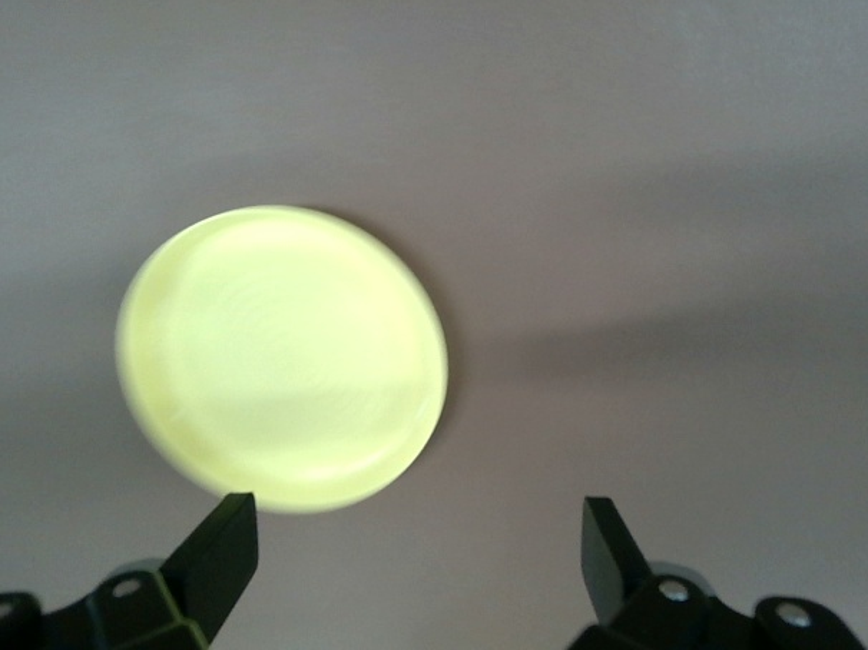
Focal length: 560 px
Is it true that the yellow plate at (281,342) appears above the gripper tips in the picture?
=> Yes
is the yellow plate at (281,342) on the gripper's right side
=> No
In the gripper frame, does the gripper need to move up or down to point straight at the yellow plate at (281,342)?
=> Up
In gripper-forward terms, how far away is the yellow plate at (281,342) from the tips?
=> Approximately 16.3 cm
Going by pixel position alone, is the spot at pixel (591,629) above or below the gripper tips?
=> Below
